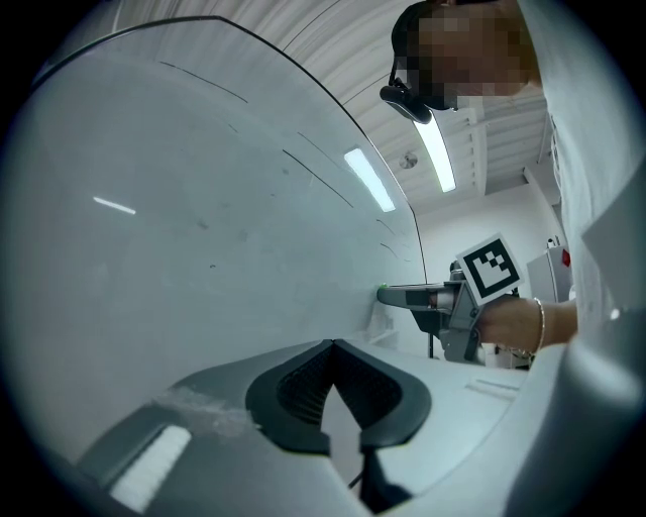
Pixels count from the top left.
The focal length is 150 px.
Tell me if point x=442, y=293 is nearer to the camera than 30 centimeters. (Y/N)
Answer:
Y
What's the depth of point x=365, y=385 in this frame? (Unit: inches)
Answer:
~2.8 inches
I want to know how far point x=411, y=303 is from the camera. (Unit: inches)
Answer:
~7.5 inches
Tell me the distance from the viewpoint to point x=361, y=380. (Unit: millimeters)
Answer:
~73 millimeters
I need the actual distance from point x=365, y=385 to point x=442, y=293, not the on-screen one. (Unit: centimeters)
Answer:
~16.5 centimeters
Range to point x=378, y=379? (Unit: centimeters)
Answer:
~6.3 centimeters
